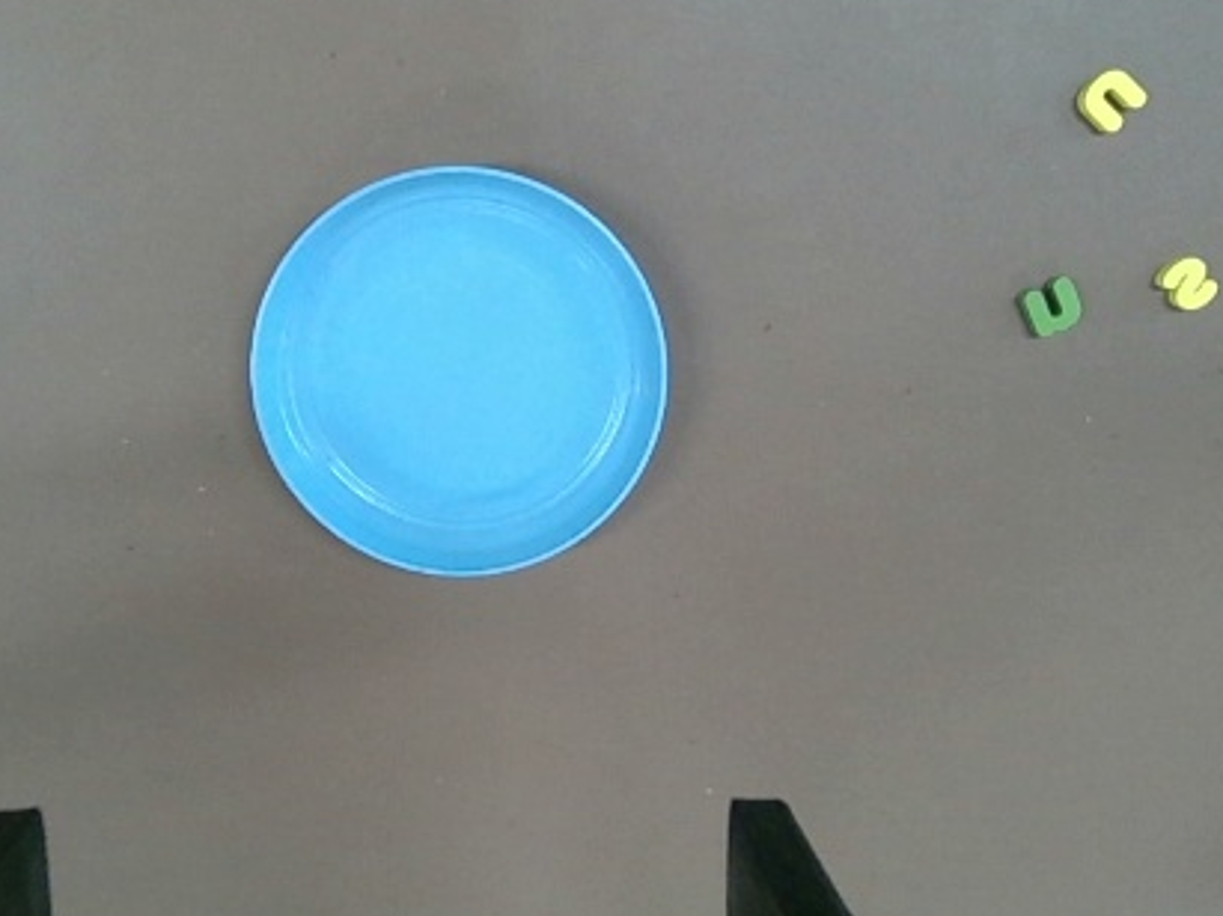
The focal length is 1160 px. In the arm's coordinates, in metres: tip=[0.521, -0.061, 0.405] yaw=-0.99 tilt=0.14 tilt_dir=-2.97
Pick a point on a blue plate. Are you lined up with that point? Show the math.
Blue plate: at (462, 355)
Where the gripper would land: (494, 341)
Error right in the image ≈ -0.017 m
Error up in the image ≈ -0.007 m
Image right, in the arm's axes = (cos(yaw), sin(yaw)) = (cos(-0.99), sin(-0.99)) = (0.549, -0.836)
Image up, in the arm's axes = (-sin(yaw), cos(yaw)) = (0.836, 0.549)
Move = error right × image right + error up × image up = -0.017 × (0.549, -0.836) + (-0.007) × (0.836, 0.549) = (-0.015, 0.010) m
New position = tip + move = (0.521, -0.061) + (-0.015, 0.010) = (0.506, -0.051) m
Length of the move = √((-0.015)² + 0.010²) = 0.018 m
Lined up (within 0.02 m)? 0.018 < 0.02, so yes
